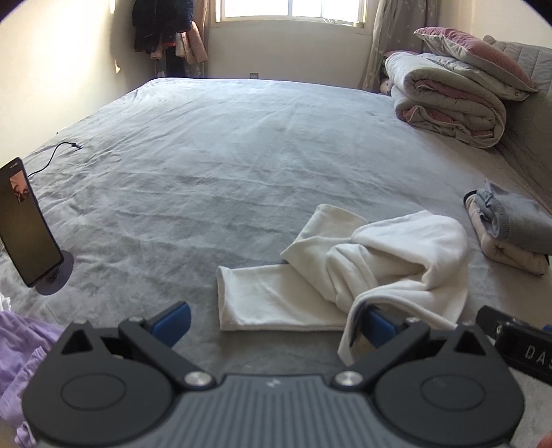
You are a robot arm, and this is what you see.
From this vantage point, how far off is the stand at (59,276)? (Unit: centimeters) roughly 28.7 centimeters
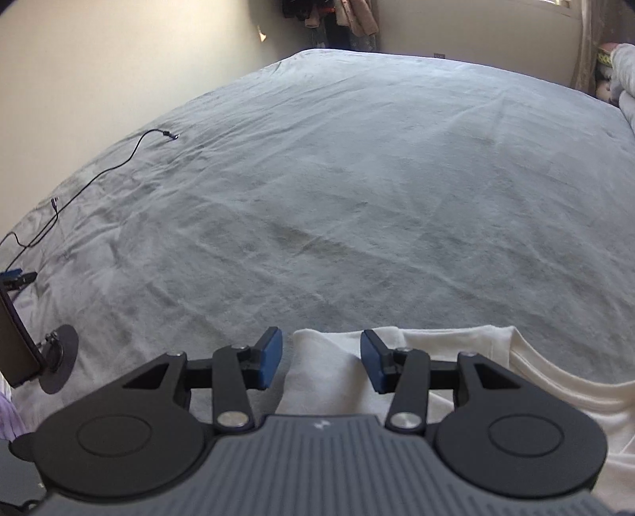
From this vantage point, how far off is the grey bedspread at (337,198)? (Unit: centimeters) roughly 30.7 centimeters
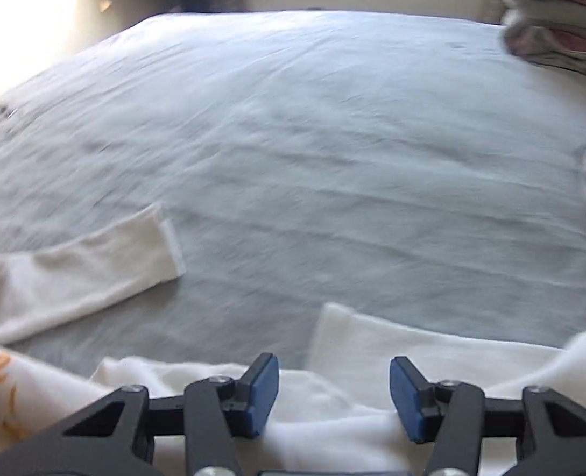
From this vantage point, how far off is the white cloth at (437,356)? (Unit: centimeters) roughly 19.1 centimeters
